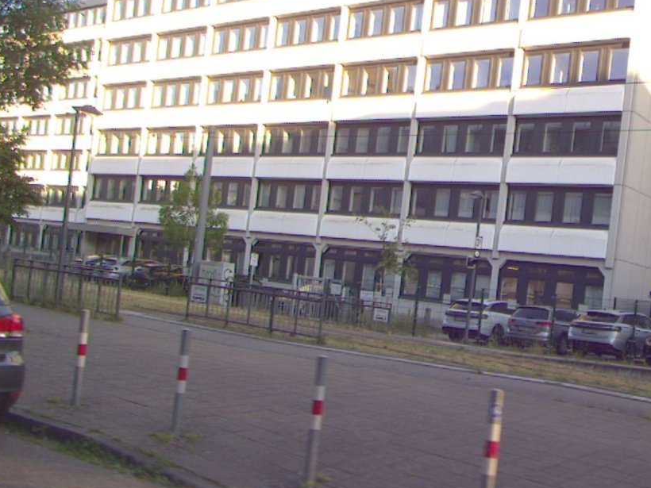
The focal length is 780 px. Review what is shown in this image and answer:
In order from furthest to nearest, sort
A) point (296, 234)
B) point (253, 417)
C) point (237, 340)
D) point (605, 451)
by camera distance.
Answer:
point (296, 234) → point (237, 340) → point (253, 417) → point (605, 451)

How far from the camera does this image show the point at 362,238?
43.0 m

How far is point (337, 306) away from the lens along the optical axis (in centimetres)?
2841

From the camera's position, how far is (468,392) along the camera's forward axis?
10.1m

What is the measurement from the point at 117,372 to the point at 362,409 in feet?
10.5

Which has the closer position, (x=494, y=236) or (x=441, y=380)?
(x=441, y=380)

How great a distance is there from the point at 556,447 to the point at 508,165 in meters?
31.1

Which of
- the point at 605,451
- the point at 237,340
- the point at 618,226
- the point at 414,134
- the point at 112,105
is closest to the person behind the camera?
the point at 605,451

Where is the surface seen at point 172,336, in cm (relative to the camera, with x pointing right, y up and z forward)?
(-274, -167, 1535)

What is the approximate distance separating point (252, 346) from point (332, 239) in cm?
3043

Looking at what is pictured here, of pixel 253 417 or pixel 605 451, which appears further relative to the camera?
pixel 253 417

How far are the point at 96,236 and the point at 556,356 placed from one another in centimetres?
4723

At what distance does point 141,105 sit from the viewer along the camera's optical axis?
197 feet

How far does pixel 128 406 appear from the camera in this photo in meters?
7.89

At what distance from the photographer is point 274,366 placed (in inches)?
454

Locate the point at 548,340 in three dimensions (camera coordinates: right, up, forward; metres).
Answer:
(6.73, -2.81, 22.98)

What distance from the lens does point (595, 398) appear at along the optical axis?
10.1 meters

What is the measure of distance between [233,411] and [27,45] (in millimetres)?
6683

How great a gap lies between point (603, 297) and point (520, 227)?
18.0 ft

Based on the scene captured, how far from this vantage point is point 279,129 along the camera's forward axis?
49.2m

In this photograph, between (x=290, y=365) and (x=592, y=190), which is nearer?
(x=290, y=365)

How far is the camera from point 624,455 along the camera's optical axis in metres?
6.75

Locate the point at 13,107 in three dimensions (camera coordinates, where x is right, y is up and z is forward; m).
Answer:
(-4.41, 1.87, 12.87)
